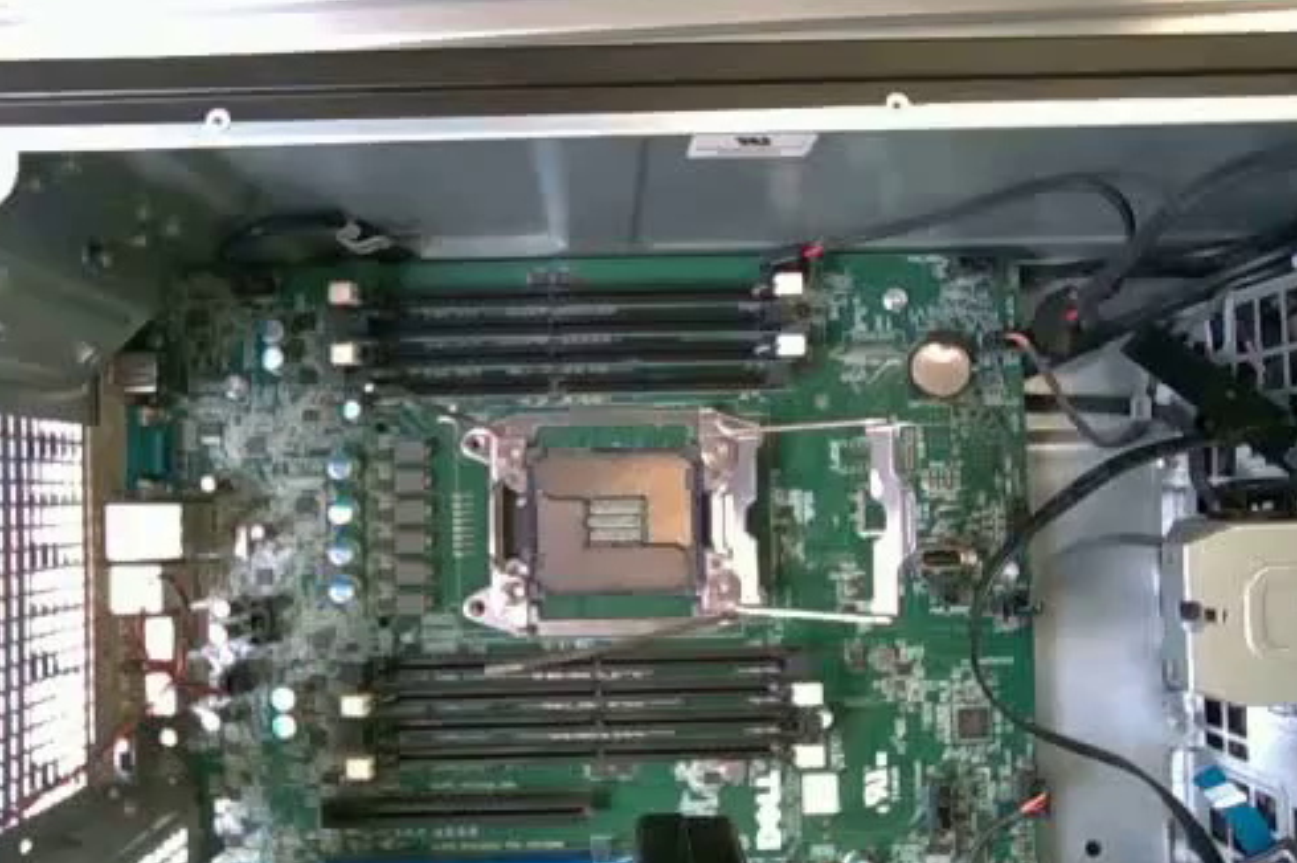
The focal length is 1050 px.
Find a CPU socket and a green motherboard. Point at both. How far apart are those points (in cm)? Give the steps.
CPU socket: at (620, 506), depth ≈ 35.7 cm
Green motherboard: at (578, 546), depth ≈ 35.6 cm
Gap in the image plane ≈ 2.0 cm
Depth gap = 35.7 − 35.6 = 0.1 cm
Straight-line distance = √(gap in the image plane² + depth gap²) = √(2.0² + 0.1²) = 2.0 cm
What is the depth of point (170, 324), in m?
0.360
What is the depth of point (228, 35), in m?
0.381
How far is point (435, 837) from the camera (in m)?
0.354
